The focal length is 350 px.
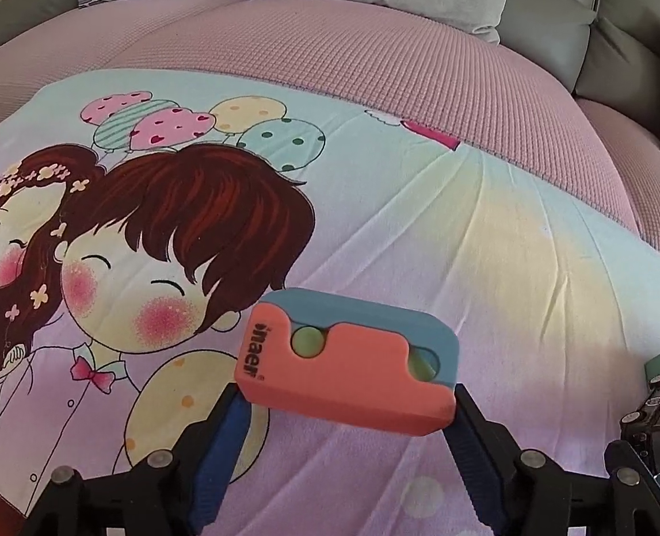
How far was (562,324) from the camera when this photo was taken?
17.4 cm

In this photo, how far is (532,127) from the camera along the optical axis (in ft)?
1.081

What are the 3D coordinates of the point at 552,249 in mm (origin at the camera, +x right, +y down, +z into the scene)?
(151, -15, 207)

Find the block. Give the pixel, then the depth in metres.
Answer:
(350, 364), 0.102 metres

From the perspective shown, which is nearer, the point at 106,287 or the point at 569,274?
the point at 106,287

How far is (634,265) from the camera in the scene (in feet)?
0.718

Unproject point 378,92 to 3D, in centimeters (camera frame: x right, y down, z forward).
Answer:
(4.5, -17.3, 31.3)

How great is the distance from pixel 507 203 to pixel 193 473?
0.795 feet

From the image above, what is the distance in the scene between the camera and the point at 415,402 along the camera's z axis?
0.097 metres

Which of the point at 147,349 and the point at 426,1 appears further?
the point at 426,1

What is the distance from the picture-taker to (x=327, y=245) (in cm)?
18.1

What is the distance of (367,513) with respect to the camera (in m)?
0.114

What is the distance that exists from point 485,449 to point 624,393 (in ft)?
0.538

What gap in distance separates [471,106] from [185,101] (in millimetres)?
278

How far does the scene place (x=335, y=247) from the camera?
18.2cm

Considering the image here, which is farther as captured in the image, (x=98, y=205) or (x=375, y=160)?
(x=375, y=160)

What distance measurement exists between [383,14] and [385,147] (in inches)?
16.82

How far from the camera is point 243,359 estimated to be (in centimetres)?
10.3
